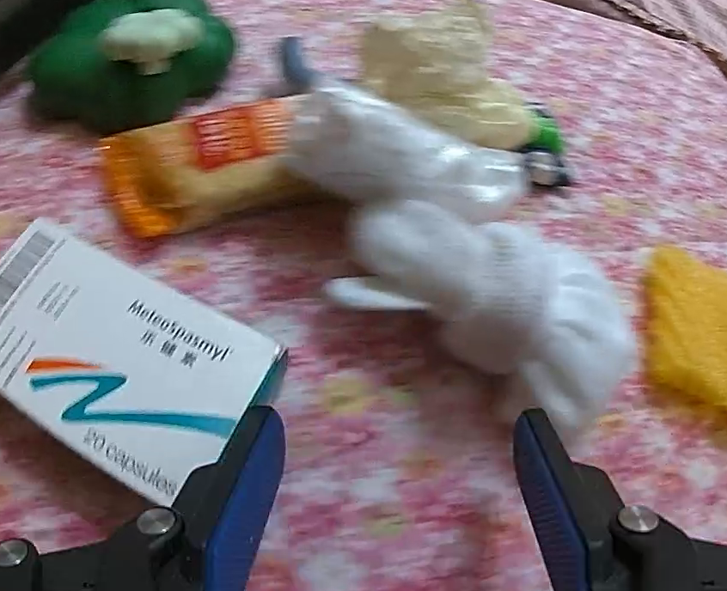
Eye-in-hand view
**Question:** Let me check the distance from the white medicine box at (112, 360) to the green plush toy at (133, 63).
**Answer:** 12.0 centimetres.

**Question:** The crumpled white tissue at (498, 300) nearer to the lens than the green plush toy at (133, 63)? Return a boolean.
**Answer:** True

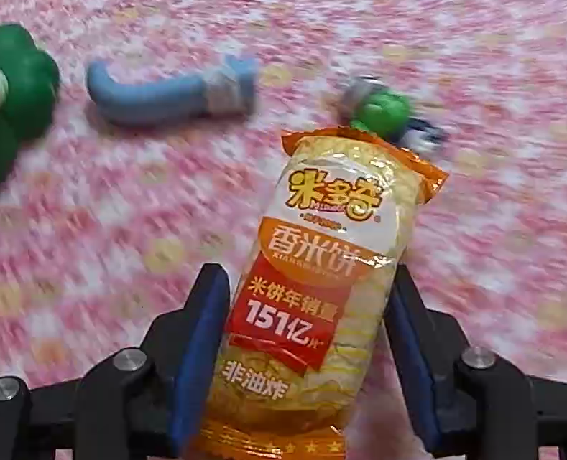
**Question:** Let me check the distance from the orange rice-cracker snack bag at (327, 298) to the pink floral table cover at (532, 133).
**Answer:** 13.7 centimetres.

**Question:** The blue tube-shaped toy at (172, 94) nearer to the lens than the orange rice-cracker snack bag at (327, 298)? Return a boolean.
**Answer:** False

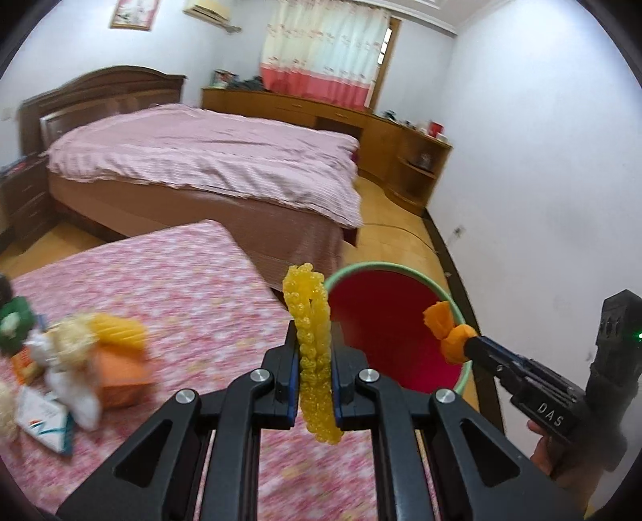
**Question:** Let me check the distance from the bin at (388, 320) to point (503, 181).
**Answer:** 130.1 centimetres.

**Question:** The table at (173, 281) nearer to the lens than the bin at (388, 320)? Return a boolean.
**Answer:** True

